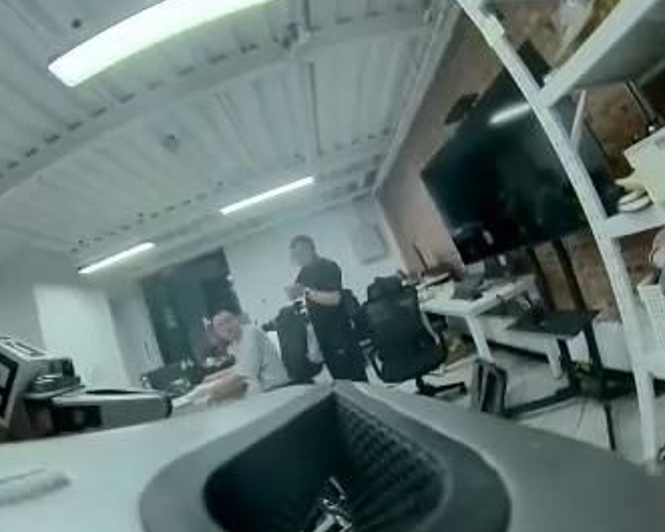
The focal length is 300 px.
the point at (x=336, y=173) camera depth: 430 centimeters
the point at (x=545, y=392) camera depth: 171 centimeters
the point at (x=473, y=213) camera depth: 162 centimeters
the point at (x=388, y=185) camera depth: 447 centimeters
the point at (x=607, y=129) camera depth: 102 centimeters
